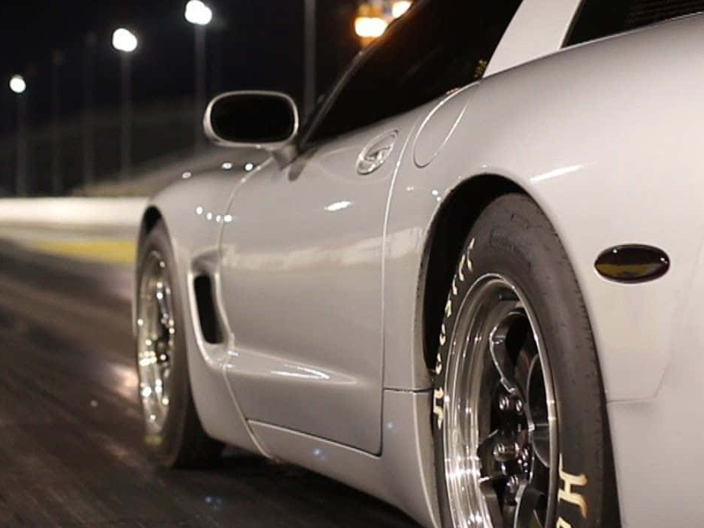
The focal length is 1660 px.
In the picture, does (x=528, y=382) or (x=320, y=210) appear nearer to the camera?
(x=528, y=382)

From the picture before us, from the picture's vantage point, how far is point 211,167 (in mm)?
6136

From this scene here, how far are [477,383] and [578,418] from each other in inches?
25.0

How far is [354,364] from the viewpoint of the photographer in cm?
426

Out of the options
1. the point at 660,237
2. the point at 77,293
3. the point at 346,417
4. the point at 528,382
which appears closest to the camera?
the point at 660,237

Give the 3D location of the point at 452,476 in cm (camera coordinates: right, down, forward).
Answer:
(22, 47, 374)

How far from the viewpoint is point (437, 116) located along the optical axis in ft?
13.0

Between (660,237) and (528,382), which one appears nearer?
(660,237)

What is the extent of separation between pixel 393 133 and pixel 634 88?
1.22 meters

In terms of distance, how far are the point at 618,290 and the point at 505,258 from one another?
45 cm

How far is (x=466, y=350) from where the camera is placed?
12.0 feet

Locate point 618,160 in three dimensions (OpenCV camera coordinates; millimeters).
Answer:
(478, -185, 3018)

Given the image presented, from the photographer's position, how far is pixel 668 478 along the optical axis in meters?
2.82

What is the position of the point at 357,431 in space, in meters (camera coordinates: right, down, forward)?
(0.01, 0.43, 4.30)

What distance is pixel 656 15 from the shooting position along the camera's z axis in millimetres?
3856

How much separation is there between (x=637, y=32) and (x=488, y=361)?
0.79 meters

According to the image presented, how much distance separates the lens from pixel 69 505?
18.6 feet

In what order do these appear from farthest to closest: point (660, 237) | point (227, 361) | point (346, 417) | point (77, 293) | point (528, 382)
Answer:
point (77, 293), point (227, 361), point (346, 417), point (528, 382), point (660, 237)

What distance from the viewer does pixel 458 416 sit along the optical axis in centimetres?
373

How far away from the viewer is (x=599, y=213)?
3.02 m

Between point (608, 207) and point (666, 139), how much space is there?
165 millimetres

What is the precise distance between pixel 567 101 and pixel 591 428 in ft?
2.19

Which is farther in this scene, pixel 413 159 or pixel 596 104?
pixel 413 159
